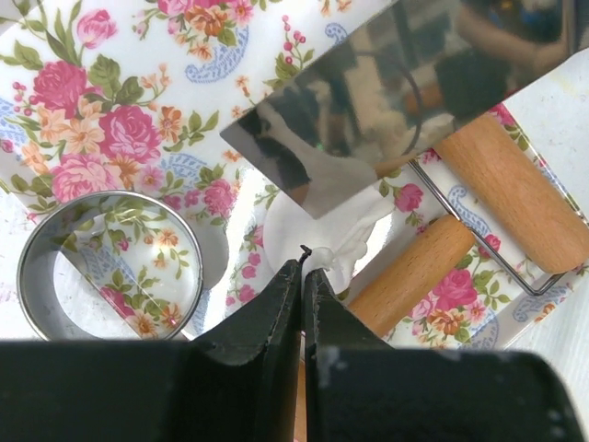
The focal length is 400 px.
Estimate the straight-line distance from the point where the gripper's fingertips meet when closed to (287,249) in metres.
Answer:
0.06

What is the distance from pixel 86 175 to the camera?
20.7 centimetres

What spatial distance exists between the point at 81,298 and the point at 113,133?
0.286 feet

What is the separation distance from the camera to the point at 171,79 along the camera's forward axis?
8.09 inches

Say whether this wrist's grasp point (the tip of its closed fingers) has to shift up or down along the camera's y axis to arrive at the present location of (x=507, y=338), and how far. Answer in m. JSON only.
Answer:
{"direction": "down", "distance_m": 0.044}

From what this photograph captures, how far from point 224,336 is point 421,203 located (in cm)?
15.9

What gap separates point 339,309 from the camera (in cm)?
9.7

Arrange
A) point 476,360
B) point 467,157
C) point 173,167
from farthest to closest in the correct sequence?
1. point 173,167
2. point 467,157
3. point 476,360

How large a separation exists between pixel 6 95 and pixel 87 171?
53 mm

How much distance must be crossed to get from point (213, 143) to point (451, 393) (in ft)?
0.63

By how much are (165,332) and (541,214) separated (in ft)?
0.65

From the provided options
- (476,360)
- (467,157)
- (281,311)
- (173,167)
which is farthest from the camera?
(173,167)

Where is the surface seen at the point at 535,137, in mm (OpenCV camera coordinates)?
(135, -47, 215)

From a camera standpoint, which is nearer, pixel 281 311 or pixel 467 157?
pixel 281 311

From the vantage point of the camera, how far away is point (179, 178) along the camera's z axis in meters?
0.21

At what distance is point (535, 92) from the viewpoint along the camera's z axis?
21.3 centimetres

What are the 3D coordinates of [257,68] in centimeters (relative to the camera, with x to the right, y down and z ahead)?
(-1.9, -7.8, 20.6)

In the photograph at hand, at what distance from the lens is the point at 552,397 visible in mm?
29

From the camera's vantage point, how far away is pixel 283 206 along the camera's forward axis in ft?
0.68

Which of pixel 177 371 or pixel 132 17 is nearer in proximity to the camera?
pixel 177 371

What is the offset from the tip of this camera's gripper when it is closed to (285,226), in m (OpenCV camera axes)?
(-0.008, -0.016, 0.058)

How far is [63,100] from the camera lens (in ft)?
0.67

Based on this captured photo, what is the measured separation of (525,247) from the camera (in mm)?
199

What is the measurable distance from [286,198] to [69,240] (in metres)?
0.11

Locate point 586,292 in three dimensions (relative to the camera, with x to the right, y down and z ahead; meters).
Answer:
(0.172, 0.042, 0.221)

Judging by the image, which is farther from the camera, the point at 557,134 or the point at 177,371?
the point at 557,134

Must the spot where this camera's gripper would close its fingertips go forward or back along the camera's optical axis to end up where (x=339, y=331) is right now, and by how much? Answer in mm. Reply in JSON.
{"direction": "back", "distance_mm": 66}
